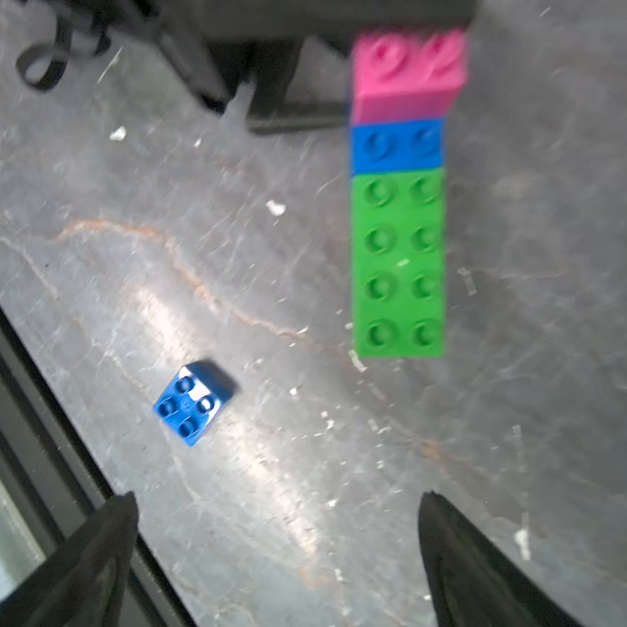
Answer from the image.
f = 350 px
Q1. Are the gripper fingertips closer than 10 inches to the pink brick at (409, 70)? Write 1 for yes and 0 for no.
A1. 1

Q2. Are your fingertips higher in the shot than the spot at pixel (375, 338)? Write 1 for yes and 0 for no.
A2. 0.

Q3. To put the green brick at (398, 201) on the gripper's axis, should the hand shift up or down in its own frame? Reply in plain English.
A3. It's up in the gripper's frame.

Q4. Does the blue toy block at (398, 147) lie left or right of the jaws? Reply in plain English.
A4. Right, judging by the image.

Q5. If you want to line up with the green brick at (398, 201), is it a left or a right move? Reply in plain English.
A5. From what I can see, right.

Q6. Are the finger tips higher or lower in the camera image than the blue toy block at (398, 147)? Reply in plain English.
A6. The finger tips are lower in the camera image.

